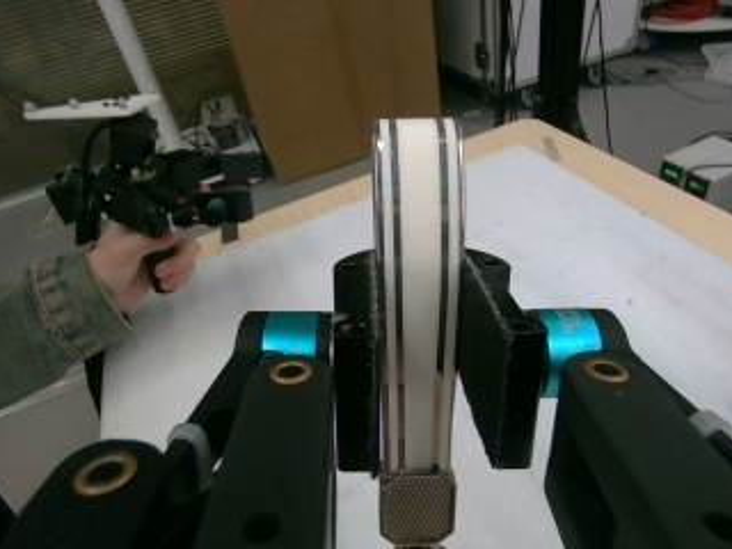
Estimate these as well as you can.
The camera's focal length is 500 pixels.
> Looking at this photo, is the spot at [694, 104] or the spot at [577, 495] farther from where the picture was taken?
the spot at [694, 104]
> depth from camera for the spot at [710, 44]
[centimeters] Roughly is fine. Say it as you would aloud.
two hundred twenty-eight centimetres
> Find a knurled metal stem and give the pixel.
[415, 506]
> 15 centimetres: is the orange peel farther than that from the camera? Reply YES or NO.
orange peel not found
